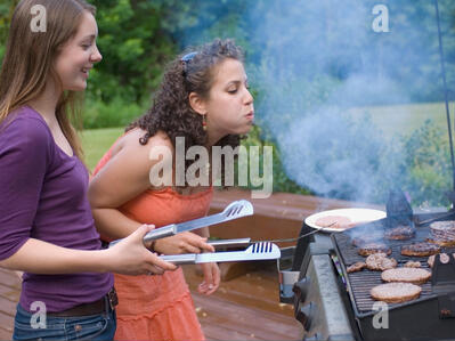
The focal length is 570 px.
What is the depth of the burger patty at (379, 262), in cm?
177.4
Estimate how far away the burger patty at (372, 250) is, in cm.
188.2
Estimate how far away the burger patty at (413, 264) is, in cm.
174.3
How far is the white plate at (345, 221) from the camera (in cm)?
234.4
